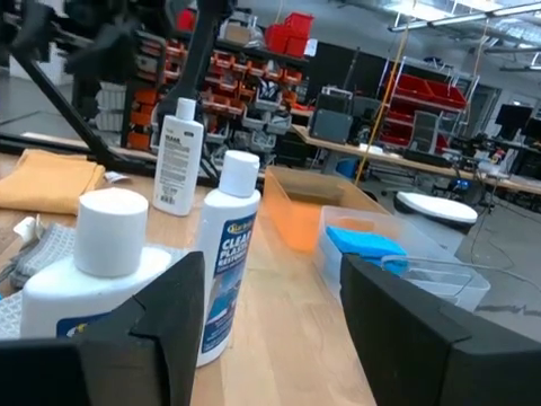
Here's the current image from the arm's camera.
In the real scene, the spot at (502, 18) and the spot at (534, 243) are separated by 2.7 m, point to point.
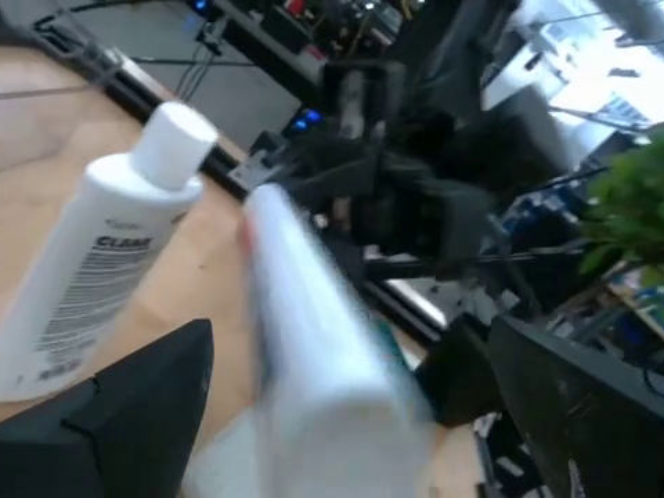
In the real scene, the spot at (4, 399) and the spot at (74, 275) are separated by 0.1 m, point to point.
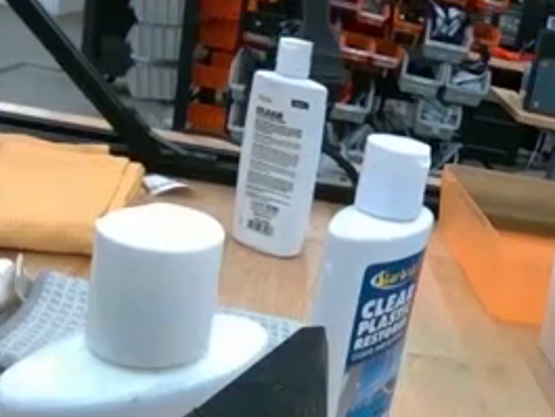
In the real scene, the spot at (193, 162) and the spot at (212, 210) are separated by 0.1 m, point to point.
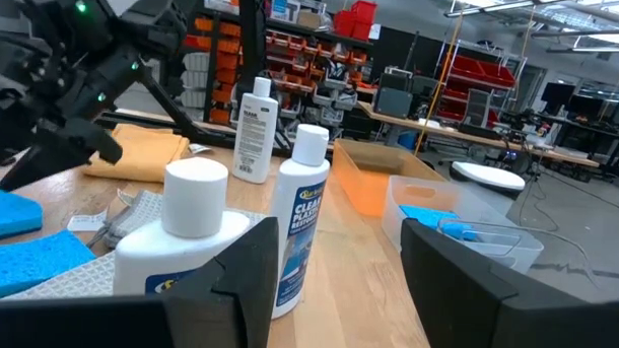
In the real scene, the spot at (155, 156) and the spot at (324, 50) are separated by 2.0 m, point to point.
